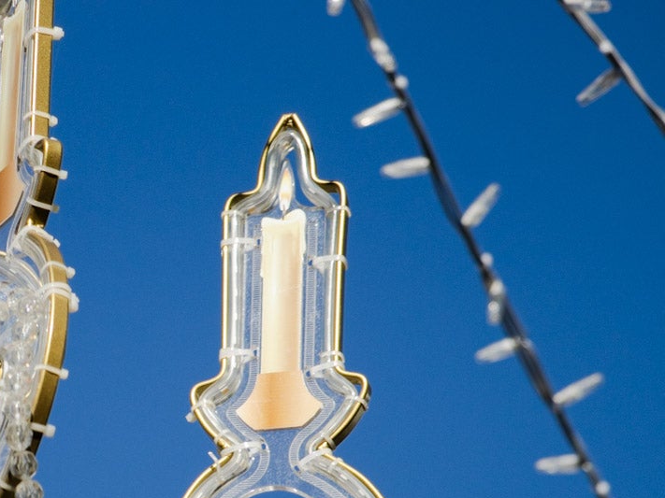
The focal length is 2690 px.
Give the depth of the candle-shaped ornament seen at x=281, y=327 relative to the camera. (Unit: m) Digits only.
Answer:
2.39
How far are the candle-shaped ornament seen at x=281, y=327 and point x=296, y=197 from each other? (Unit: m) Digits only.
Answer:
0.13
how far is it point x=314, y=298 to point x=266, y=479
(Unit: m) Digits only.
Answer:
0.17
